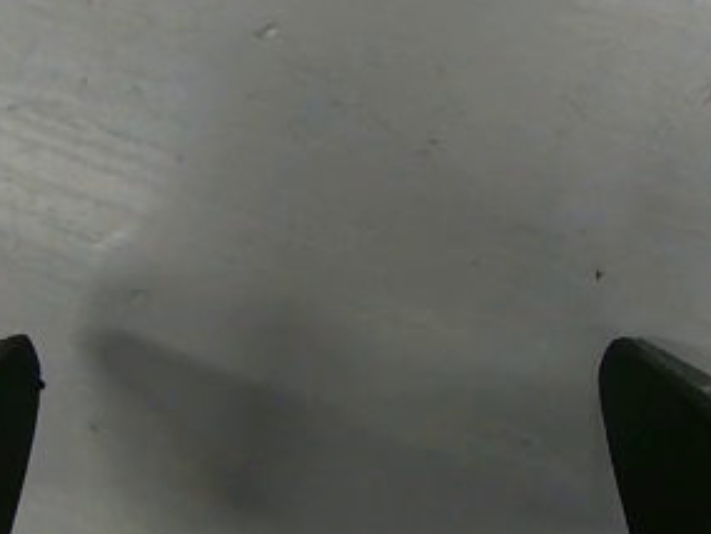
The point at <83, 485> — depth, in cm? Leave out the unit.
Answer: 17.1
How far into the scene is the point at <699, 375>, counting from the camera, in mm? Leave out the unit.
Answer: 131
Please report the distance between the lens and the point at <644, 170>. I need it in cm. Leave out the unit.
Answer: 14.5
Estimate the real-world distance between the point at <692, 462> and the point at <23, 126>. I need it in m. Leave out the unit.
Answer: 0.110
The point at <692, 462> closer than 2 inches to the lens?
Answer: no
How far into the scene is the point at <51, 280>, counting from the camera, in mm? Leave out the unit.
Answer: 161
